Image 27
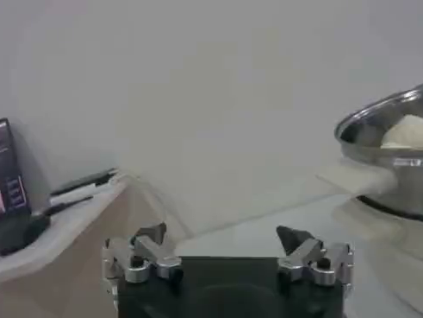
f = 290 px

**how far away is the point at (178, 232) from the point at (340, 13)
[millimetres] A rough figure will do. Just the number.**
639

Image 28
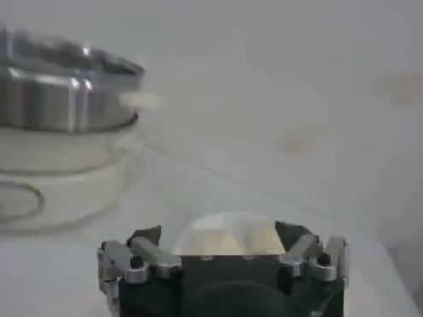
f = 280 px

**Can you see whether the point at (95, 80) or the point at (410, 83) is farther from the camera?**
point at (410, 83)

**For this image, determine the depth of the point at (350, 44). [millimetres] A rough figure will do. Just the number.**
543

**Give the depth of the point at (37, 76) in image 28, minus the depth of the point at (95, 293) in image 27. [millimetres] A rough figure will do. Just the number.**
-539

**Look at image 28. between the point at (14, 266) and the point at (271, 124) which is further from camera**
point at (271, 124)

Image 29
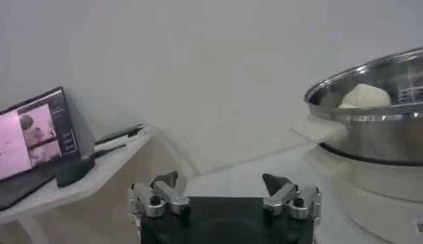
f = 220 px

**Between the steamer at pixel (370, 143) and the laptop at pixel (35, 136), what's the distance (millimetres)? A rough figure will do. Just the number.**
952

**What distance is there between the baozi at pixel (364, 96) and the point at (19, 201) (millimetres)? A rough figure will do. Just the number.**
763

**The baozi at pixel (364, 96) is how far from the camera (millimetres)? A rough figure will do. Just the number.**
386

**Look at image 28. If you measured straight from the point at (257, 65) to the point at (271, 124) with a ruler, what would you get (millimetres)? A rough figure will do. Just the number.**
131

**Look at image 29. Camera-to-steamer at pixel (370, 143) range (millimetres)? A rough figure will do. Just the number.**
268

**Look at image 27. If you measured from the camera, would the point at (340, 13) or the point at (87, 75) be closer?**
point at (340, 13)

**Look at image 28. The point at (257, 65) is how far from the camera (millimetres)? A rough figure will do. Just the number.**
600

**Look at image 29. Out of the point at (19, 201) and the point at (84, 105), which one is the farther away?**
point at (84, 105)

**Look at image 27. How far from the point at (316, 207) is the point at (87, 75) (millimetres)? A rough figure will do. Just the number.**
630

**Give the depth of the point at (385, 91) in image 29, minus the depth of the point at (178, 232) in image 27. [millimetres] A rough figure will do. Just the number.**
-346

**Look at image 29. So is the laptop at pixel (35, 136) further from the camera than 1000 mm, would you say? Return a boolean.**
False

